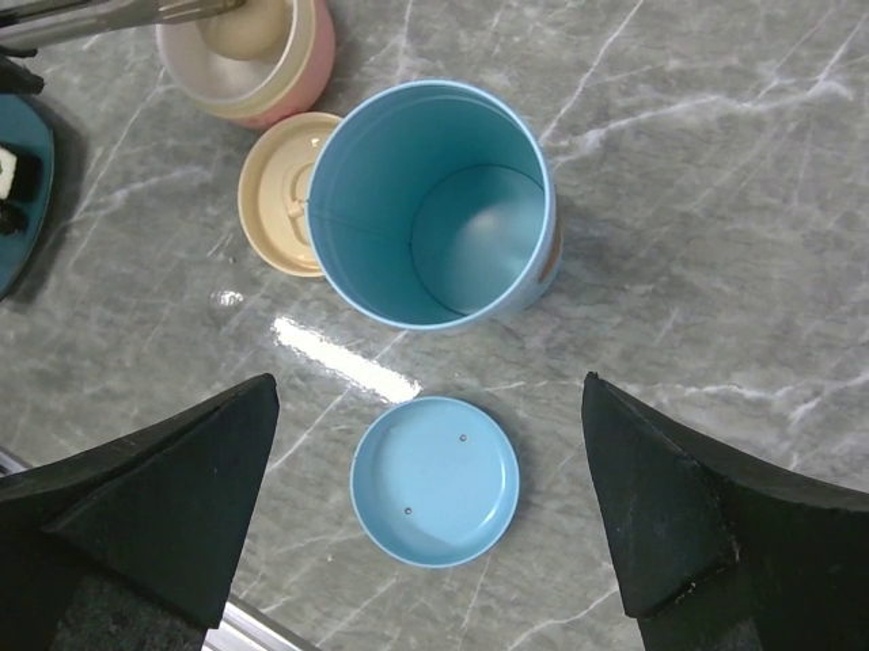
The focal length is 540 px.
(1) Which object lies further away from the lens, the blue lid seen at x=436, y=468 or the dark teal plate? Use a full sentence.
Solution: Of the blue lid seen at x=436, y=468 and the dark teal plate, the one sitting further away is the dark teal plate.
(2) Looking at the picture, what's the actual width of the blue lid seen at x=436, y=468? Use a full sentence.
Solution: Edge to edge, the blue lid seen at x=436, y=468 spans 11.2 centimeters.
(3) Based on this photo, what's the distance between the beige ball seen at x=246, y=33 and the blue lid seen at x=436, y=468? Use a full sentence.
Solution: Going straight from the beige ball seen at x=246, y=33 to the blue lid seen at x=436, y=468 covers 32.3 centimeters.
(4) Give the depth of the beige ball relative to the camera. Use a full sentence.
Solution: The distance between the lens and the beige ball is 35.4 centimeters.
